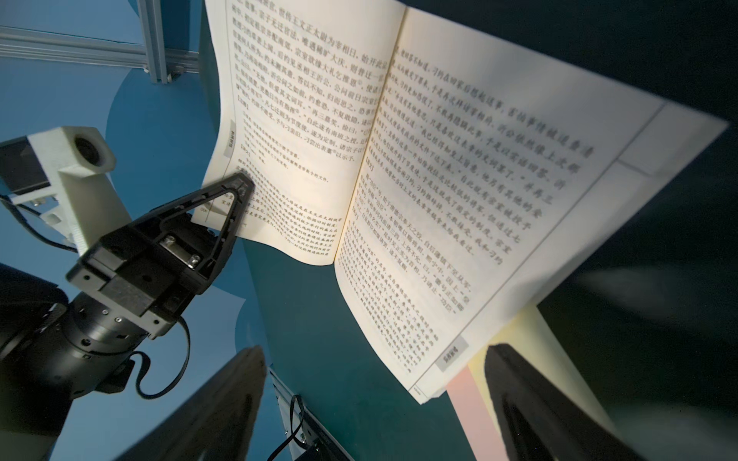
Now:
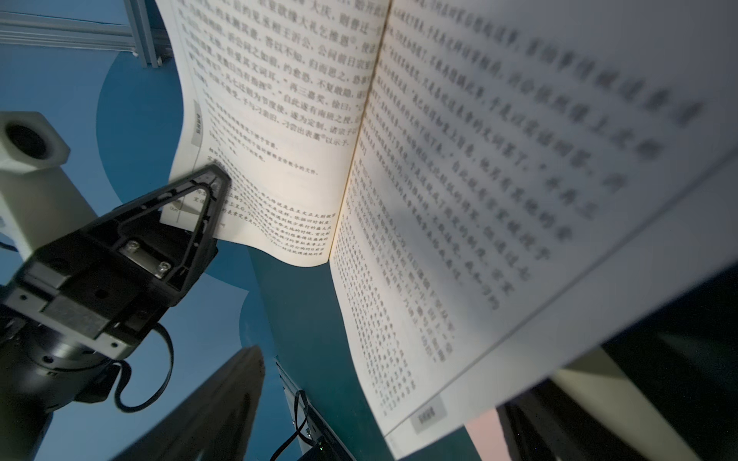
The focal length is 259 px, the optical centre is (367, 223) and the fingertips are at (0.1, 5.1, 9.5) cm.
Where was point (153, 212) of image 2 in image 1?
[186, 213]
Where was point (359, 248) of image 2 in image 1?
[369, 247]
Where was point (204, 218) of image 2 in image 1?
[231, 217]
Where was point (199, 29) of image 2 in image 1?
[249, 68]
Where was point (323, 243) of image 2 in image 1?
[329, 244]
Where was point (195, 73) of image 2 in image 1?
[238, 99]
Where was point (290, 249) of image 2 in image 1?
[301, 246]
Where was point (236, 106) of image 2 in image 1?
[270, 125]
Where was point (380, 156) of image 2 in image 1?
[390, 172]
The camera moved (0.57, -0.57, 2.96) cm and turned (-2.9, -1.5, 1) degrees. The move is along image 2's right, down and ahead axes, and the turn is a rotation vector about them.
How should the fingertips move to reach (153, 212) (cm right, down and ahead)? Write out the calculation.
In image 1: (186, 213)
Lens distortion: small
Without the rotation = (186, 213) rotated by (2.9, 1.5, -1) degrees = (195, 203)
Disparity in x = 195 - 153 = 42 px
Pixels from centre = 195 - 367 = -172 px
Depth = (focal length * move right - pixels from centre * move ahead) / disparity = (259 * 0.57 - (-172) * 2.96) / 42 = (147.63 - (-509.12)) / 42 = 656.75 / 42 = 15.6 cm
Right of the camera = (x - centre x) * depth / focal length = (153 - 367) * 15.6 / 259 = -12.9 cm
Down from the camera = (y - centre y) * depth / focal length = (212 - 223) * 15.6 / 259 = -0.7 cm
From the fingertips = (right, down, depth) - fingertips = (-12.9, -0.7, 15.6) - (0.1, 5.1, 9.5) = (-13.0, -5.8, 6.1) cm
Between the fingers? no
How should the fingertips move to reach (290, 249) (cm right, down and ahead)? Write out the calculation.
In image 1: (301, 246)
Lens distortion: small
Without the rotation = (301, 246) rotated by (2.9, 1.5, -1) degrees = (309, 234)
Disparity in x = 309 - 290 = 19 px
Pixels from centre = 309 - 367 = -58 px
Depth = (focal length * move right - pixels from centre * move ahead) / disparity = (259 * 0.57 - (-58) * 2.96) / 19 = (147.63 - (-171.68)) / 19 = 319.31 / 19 = 16.8 cm
Right of the camera ≈ -5.0 cm
Down from the camera ≈ 1.5 cm
From the fingertips = (right, down, depth) - fingertips = (-5.0, 1.5, 16.8) - (0.1, 5.1, 9.5) = (-5.1, -3.6, 7.3) cm
Between the fingers? no
